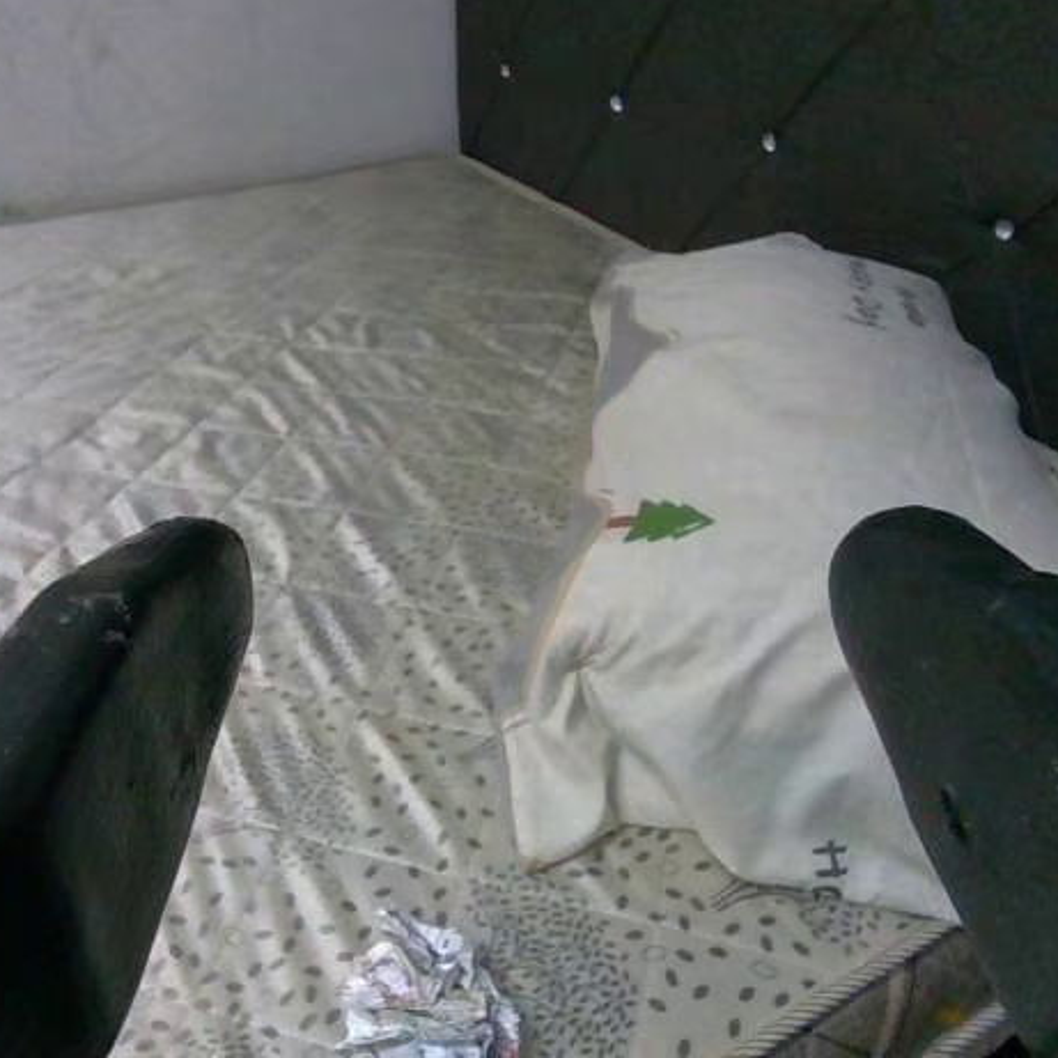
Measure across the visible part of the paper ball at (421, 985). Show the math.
Actual size ≈ 7.2 cm
Endpoints: (345, 985), (494, 985)
Size in the image = 494 − 345 = 149 px
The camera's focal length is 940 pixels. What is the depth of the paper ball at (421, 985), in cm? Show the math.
Depth = focal length × actual size / size in the image = 940 × 7.2 / 149 = 45.4 cm
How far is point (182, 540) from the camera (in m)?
0.092
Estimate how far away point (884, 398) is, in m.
0.588
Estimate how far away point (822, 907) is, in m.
0.484
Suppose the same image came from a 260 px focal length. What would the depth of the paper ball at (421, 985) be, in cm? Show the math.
Depth = focal length × actual size / size in the image = 260 × 7.2 / 149 = 12.6 cm
